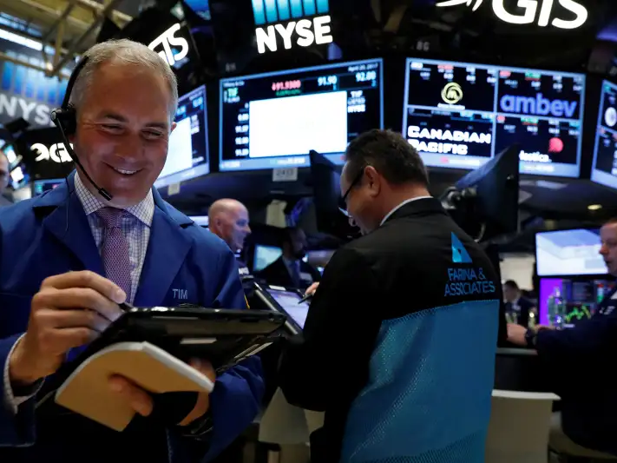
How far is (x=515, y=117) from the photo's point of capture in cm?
363

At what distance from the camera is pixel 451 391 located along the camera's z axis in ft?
5.44

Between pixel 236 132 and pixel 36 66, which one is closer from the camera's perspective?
pixel 236 132

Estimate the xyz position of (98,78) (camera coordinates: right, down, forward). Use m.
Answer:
(-0.42, -0.31, 1.02)

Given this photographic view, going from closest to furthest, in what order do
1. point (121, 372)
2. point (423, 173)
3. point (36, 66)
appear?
point (121, 372) < point (423, 173) < point (36, 66)

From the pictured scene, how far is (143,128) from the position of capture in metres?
1.05

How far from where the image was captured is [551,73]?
3.64 meters

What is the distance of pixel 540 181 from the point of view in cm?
374

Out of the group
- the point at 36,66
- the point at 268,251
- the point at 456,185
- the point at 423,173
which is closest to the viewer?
the point at 423,173

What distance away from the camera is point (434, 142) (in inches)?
139

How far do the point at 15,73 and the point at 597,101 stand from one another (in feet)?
32.2

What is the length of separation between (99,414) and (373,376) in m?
1.06

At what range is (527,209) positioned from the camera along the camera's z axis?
4.89 metres

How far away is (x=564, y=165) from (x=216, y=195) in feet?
9.67

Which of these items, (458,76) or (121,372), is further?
(458,76)

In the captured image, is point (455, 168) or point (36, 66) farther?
point (36, 66)

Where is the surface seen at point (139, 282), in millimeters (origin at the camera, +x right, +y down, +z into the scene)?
(-350, 106, 1050)

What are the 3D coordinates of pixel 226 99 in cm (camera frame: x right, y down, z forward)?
(-64, -104, 401)

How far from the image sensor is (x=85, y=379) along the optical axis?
0.66 metres

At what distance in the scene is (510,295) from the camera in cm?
766

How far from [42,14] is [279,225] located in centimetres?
663

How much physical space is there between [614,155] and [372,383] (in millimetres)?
3234

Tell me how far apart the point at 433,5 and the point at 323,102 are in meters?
1.25
